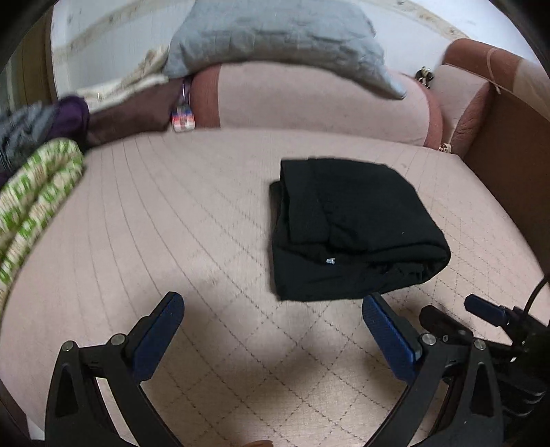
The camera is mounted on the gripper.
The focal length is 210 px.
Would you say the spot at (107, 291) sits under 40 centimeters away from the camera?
Yes
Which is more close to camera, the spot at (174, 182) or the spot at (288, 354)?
spot at (288, 354)
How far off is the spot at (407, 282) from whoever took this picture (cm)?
19.0
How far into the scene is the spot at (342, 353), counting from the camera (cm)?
15.1
